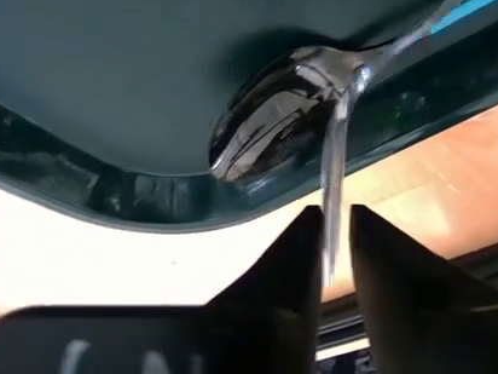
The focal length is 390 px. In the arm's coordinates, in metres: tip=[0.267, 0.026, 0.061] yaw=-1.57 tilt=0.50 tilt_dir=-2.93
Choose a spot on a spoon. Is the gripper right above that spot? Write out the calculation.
Spoon: pixel (297, 97)
Spot straight below the gripper: (307, 90)
Offset right in the picture ≈ -0.003 m
Offset up in the picture ≈ -0.003 m
Picture right, in the arm's axes = (cos(yaw), sin(yaw)) = (cos(-1.57), sin(-1.57)) = (0.001, -1.000)
Picture up, in the arm's axes = (-sin(yaw), cos(yaw)) = (1.000, 0.001)
Move = offset right × picture right + offset up × picture up = -0.003 × (0.001, -1.000) + (-0.003) × (1.000, 0.001) = (-0.003, 0.003) m
Target = tip + move = (0.267, 0.026) + (-0.003, 0.003) = (0.264, 0.029) m
Length of the move = √((-0.003)² + 0.003²) = 0.004 m
Lined up (within 0.02 m)? 0.004 < 0.02, so yes
